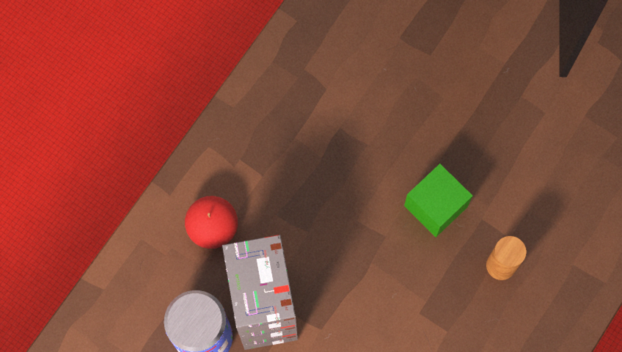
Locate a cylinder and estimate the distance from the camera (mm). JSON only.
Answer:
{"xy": [506, 257], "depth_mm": 1438}

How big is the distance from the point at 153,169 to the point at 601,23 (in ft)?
3.799

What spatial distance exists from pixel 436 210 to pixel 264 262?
236 millimetres

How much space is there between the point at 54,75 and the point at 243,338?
1309 mm

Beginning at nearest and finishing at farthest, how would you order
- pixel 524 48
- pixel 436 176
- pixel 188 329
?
1. pixel 188 329
2. pixel 436 176
3. pixel 524 48

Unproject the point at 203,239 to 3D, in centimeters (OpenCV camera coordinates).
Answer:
(-12.3, 7.2, 147.6)

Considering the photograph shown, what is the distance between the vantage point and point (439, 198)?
148.1 cm

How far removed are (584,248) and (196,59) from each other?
1246mm

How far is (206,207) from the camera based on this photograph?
1.477 meters

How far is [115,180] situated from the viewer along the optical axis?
99.28 inches

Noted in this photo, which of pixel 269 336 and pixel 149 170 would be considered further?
pixel 149 170

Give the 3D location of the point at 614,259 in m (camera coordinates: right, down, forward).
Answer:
(0.355, 0.098, 1.514)

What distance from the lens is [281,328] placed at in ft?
4.552

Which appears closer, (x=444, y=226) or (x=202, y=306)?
(x=202, y=306)

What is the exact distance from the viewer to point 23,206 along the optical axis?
8.228ft

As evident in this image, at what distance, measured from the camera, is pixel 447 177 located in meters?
1.487

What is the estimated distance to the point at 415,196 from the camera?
148.1 centimetres

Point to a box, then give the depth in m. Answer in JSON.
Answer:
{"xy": [260, 292], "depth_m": 1.341}

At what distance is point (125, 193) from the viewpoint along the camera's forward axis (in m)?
2.514
